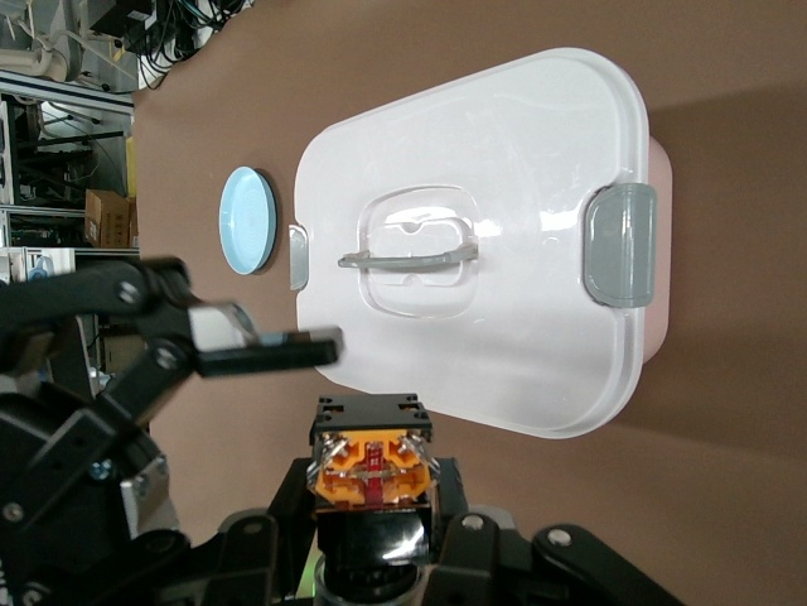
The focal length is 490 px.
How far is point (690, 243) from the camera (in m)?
0.373
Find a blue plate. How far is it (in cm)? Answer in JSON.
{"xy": [247, 213], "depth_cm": 84.6}
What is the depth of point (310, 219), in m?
0.459
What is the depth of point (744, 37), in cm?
34.2
